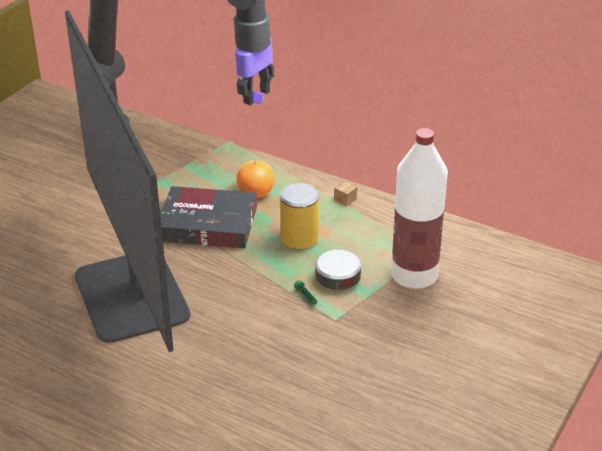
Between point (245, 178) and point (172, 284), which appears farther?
point (245, 178)

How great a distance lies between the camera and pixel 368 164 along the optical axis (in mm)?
3900

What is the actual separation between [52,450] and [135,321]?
30.6cm

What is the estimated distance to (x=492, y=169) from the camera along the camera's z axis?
387.5 cm

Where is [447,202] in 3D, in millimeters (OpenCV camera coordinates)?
(481, -76, 3724)

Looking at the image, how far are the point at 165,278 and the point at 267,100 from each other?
259.4 centimetres

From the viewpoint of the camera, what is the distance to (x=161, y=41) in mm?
4614

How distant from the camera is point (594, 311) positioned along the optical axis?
2.034 m

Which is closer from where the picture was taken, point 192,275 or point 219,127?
point 192,275

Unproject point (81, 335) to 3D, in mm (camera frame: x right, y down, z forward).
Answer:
(-386, 194, 1988)

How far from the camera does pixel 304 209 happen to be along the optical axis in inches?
83.24

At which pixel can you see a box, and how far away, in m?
[208, 216], 2.201 m

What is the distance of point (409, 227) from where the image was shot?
2.006 meters

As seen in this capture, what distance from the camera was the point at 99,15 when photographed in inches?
90.19

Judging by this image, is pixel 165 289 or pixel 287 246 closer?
pixel 165 289

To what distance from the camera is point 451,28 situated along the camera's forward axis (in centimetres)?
469.7

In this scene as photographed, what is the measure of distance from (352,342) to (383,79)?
2525 millimetres

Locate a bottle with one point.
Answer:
(419, 214)

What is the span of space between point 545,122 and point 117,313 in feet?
8.132
